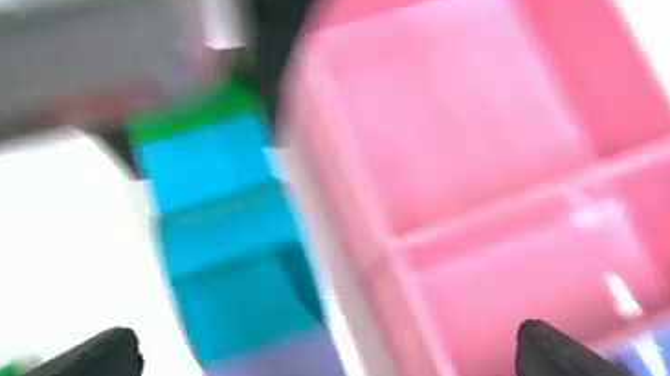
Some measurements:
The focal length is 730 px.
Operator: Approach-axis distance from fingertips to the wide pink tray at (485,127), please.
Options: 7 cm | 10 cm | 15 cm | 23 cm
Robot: 23 cm
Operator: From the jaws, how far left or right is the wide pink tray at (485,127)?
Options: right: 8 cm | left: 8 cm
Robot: right: 8 cm
